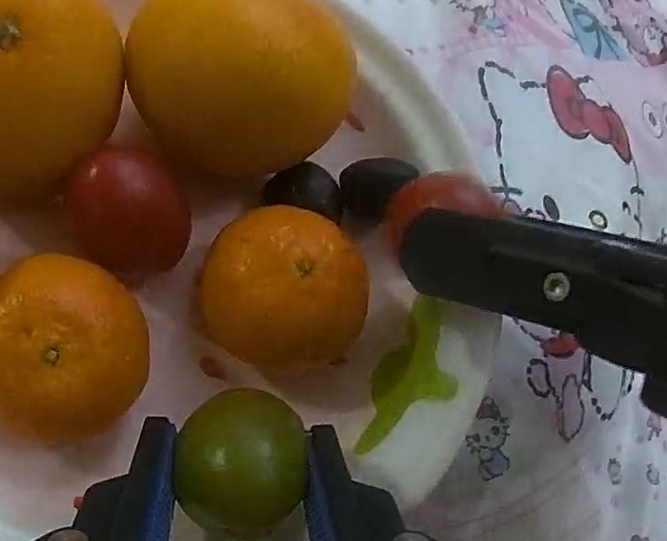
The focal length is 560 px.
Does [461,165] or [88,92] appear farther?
[461,165]

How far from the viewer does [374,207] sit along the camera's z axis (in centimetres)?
16.3

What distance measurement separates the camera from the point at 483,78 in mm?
201

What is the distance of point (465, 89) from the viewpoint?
0.20m

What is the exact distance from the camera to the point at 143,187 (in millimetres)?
125

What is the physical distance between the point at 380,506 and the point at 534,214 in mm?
132

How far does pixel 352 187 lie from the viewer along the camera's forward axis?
0.535 ft

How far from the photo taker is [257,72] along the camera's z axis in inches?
4.99

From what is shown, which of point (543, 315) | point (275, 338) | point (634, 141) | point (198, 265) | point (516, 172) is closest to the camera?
point (543, 315)

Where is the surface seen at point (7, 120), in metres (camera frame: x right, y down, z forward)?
(-0.071, -0.035, 0.106)

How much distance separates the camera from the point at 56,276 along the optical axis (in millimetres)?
111

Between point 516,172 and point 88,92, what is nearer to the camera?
point 88,92

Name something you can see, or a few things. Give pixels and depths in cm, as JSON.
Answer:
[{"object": "green tomato", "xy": [240, 461], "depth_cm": 10.3}]

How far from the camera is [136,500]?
3.27 inches

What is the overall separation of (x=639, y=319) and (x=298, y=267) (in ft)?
0.25

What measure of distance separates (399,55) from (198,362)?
4.58 inches

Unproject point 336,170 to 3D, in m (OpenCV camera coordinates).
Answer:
(0.001, -0.032, 0.176)

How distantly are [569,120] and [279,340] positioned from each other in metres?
0.15
